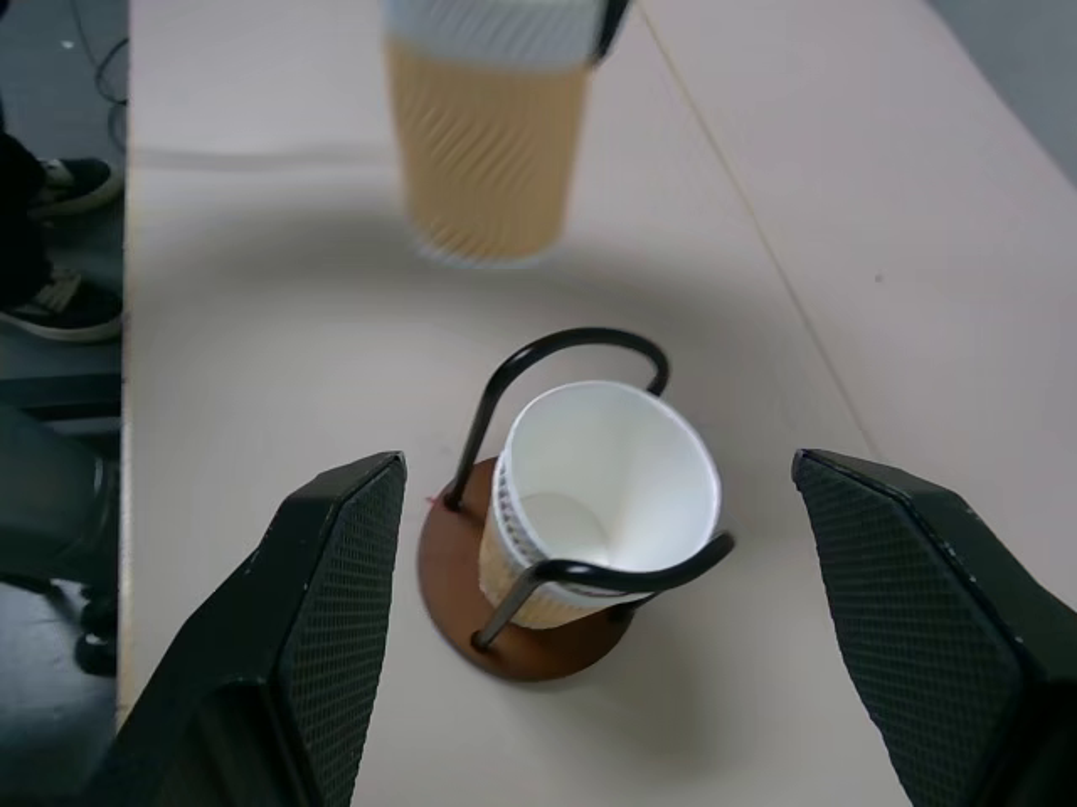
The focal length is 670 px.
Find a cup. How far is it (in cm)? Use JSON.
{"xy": [608, 479], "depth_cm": 26.9}
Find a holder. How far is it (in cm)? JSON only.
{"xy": [450, 580], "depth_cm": 29.5}
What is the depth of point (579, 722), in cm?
28.5
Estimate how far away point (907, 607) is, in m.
0.074
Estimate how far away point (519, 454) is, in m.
0.235
